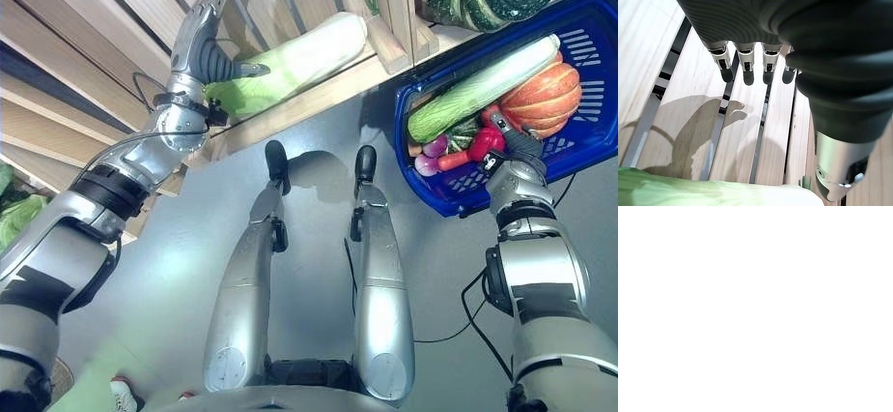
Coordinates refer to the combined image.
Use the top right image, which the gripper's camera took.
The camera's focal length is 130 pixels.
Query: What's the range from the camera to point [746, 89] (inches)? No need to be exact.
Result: About 9 in.
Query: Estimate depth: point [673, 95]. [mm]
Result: The depth is 170 mm.
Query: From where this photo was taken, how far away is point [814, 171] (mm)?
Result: That's 300 mm.
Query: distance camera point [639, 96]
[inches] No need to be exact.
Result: Around 6 in.
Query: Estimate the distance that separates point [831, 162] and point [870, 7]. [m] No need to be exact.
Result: I get 0.08 m.
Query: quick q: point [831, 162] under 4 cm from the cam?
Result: nope
